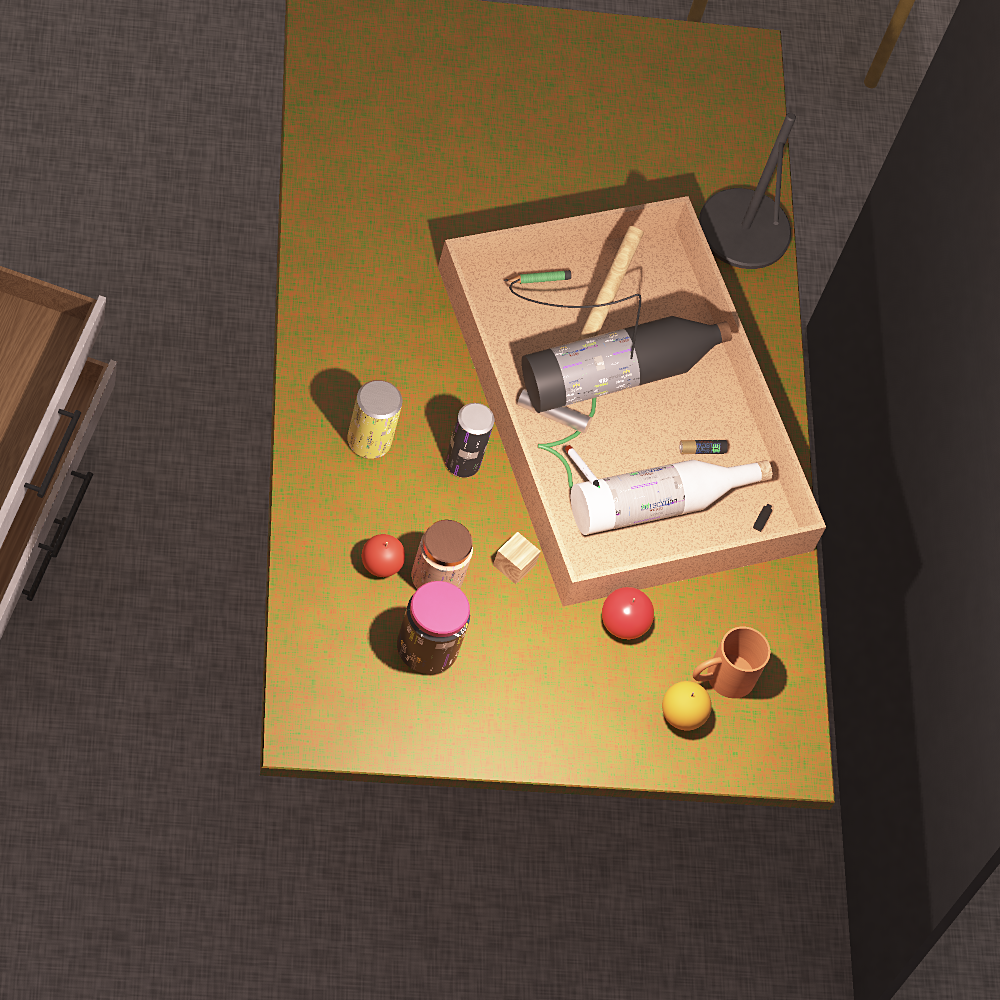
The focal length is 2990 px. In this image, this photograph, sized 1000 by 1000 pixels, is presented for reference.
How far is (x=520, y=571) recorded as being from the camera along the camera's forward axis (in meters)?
4.29

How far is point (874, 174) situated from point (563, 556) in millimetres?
1927

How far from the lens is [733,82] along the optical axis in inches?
191.00

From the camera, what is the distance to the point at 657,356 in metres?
4.40

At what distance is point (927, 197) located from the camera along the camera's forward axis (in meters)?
4.98

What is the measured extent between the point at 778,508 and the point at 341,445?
659mm

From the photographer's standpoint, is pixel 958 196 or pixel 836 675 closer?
pixel 958 196

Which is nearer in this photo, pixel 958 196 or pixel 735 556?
pixel 735 556

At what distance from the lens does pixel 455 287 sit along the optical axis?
4510mm

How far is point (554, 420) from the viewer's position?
445.3cm

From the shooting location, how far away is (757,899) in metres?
5.12

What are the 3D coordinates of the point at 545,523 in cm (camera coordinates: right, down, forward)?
(6.6, 3.4, 432.1)

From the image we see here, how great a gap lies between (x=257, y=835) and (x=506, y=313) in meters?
1.06

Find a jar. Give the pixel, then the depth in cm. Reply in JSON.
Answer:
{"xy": [433, 627], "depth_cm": 412.5}

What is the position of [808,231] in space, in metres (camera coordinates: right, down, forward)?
(0.603, -0.525, 5.840)

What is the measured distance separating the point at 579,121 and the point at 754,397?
0.57m

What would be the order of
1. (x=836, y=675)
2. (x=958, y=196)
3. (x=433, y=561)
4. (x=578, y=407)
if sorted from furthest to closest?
(x=836, y=675) → (x=958, y=196) → (x=578, y=407) → (x=433, y=561)

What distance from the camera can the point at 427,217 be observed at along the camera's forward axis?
15.156ft
